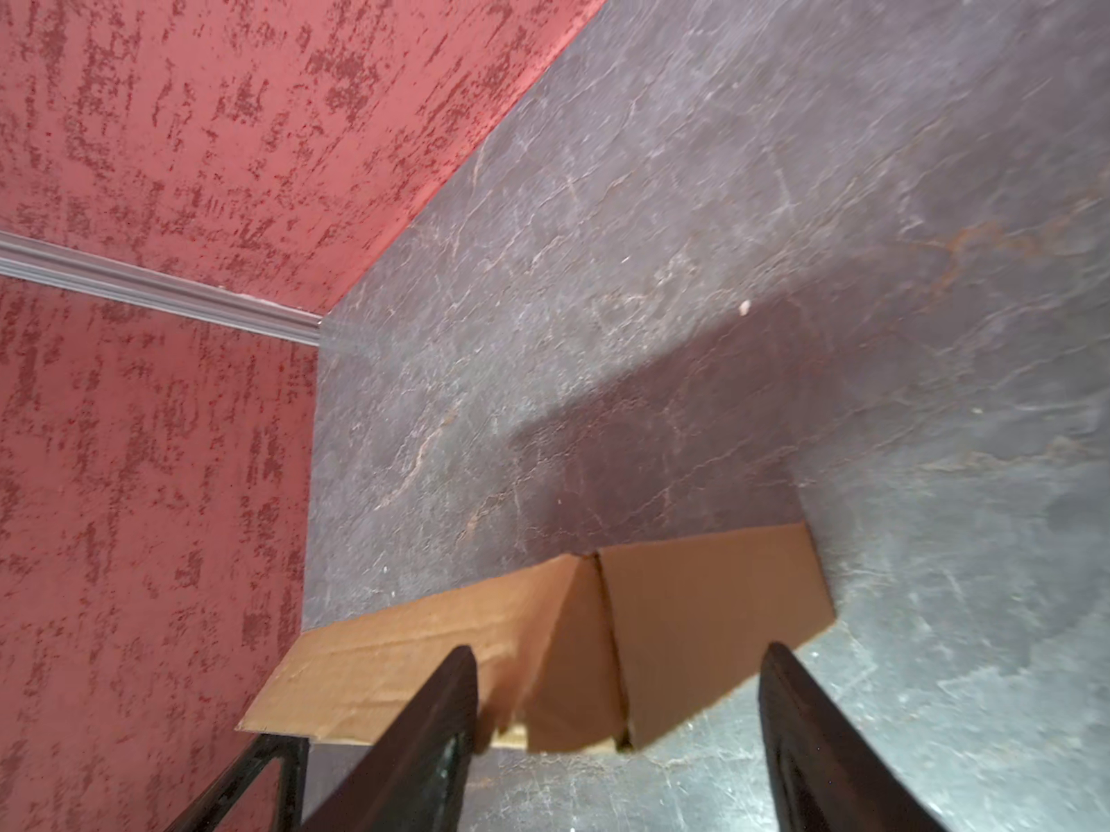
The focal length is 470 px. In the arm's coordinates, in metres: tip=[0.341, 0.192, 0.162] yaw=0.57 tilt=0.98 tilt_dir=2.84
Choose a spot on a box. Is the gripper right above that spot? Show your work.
Box: at (613, 639)
Going straight down, the gripper lands at: (847, 586)
Offset right in the picture ~ -0.008 m
Offset up in the picture ~ 0.003 m
Picture right, in the arm's axes = (cos(yaw), sin(yaw)) = (cos(0.57), sin(0.57)) = (0.842, 0.540)
Picture up, in the arm's axes = (-sin(yaw), cos(yaw)) = (-0.540, 0.842)
Move = offset right * picture right + offset up * picture up = -0.008 * (0.842, 0.540) + 0.003 * (-0.540, 0.842) = (-0.008, -0.002) m
New position = tip + move = (0.341, 0.192) + (-0.008, -0.002) = (0.333, 0.190) m
Distance to move = sqrt((-0.008)**2 + (-0.002)**2) = 0.008 m
Lined up (within 0.02 m)? 0.008 < 0.02, so yes
